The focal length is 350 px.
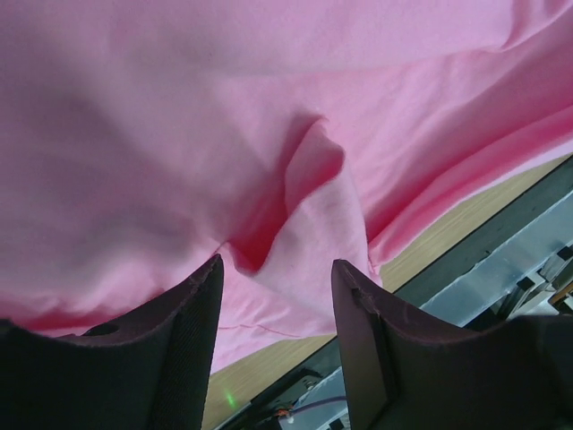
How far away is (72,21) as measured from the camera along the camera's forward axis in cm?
8.9

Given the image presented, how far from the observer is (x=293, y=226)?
15.3 cm

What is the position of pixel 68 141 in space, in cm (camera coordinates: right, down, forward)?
(-6.8, -2.3, 10.9)

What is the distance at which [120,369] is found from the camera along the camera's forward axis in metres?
0.052

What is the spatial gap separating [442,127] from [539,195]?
0.294m

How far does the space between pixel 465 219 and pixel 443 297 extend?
21.2cm

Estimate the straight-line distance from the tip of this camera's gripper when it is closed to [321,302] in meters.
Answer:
0.055

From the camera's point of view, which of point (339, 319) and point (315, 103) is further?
point (315, 103)

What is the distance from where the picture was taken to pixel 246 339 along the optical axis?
227mm

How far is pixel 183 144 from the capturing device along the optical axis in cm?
13.1

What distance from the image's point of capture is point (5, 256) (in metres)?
0.125

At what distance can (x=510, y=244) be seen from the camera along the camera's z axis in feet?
1.648

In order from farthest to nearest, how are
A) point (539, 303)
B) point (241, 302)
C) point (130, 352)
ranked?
point (539, 303) > point (241, 302) > point (130, 352)

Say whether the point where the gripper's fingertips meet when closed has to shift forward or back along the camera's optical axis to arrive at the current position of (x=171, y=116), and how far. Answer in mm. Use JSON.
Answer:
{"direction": "back", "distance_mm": 29}

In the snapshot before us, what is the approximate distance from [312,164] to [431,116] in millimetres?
93

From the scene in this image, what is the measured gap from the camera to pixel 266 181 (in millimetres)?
166

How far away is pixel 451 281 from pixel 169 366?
18.33 inches

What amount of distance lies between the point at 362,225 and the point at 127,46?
12.1cm

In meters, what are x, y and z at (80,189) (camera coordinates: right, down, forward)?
(-0.072, -0.010, 0.122)

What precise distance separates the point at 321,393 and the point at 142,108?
1.590 ft

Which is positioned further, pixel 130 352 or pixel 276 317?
pixel 276 317

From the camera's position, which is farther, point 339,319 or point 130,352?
point 339,319

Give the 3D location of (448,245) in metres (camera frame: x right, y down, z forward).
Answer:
(0.175, 0.030, 0.378)

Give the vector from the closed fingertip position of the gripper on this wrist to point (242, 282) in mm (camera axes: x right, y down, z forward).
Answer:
(-22, 19, 48)

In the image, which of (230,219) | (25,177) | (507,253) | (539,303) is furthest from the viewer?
(539,303)

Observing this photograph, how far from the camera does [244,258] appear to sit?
0.179 meters

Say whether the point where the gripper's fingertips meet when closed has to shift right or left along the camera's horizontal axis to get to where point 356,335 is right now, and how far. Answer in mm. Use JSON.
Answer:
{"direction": "right", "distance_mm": 22}
